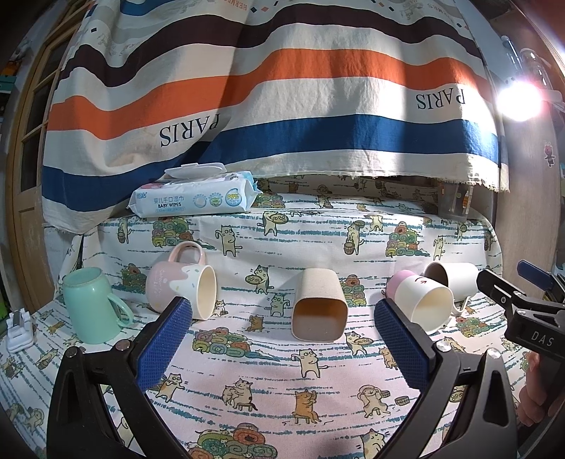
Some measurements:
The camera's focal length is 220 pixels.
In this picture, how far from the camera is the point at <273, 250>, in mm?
Close to 333 mm.
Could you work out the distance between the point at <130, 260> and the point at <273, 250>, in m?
Around 0.262 m.
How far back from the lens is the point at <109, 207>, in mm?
Looks like 292 mm.
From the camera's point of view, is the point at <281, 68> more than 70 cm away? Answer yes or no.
No
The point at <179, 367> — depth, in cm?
19.4 cm or so.
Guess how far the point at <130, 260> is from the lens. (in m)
Looks like 0.322 m.
